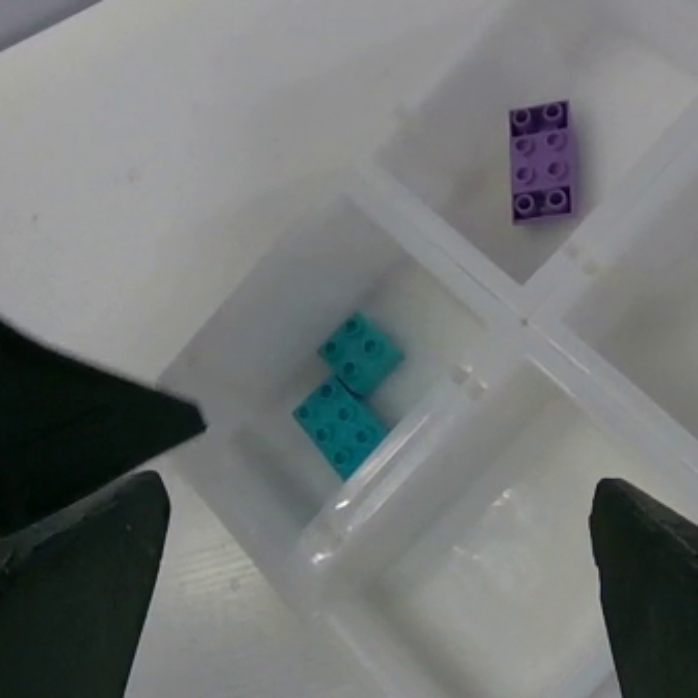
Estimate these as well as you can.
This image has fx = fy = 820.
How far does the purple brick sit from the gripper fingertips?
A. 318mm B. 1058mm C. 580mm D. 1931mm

A.

